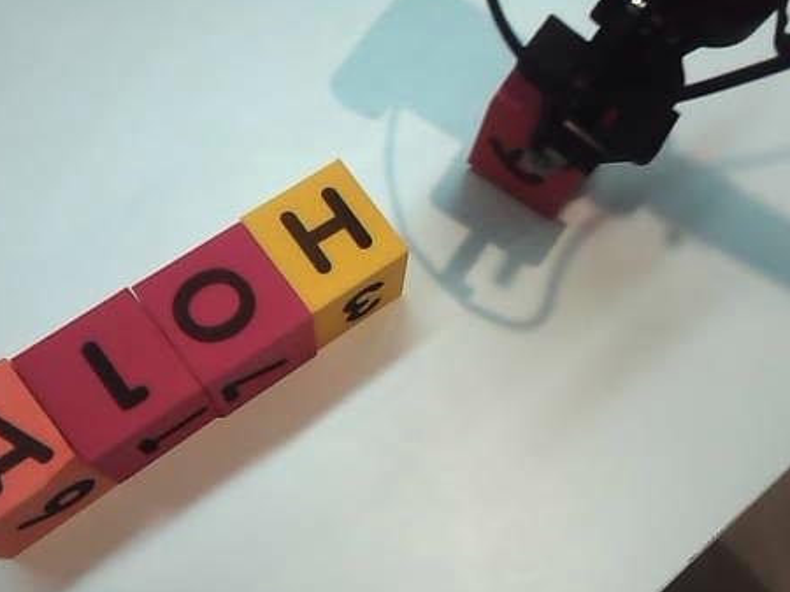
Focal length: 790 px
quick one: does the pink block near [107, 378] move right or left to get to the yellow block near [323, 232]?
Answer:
Right.
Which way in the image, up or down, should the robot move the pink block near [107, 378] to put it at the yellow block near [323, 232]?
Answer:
Up.
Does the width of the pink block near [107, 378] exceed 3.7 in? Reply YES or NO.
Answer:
NO.
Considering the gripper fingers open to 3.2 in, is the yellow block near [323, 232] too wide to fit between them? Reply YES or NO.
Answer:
NO.
